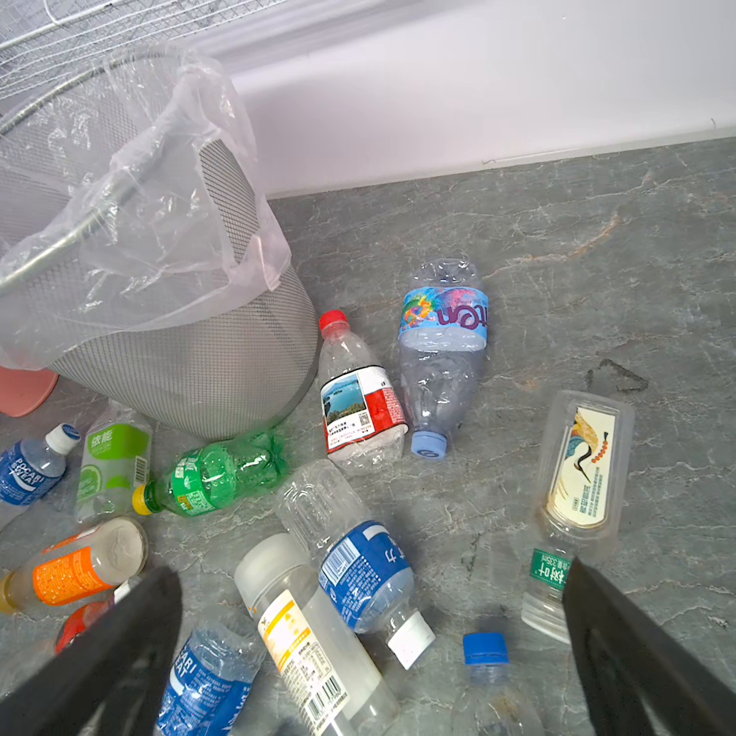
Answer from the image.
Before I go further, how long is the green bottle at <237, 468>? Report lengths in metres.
Around 0.17 m, longest side.
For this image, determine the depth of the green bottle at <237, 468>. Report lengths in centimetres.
The green bottle at <237, 468> sits about 41 cm away.
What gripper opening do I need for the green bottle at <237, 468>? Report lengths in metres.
Close to 0.06 m.
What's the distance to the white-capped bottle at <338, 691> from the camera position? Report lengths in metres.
Estimated at 0.28 m.
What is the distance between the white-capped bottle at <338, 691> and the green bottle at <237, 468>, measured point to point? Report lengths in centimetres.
About 20 cm, straight-line.
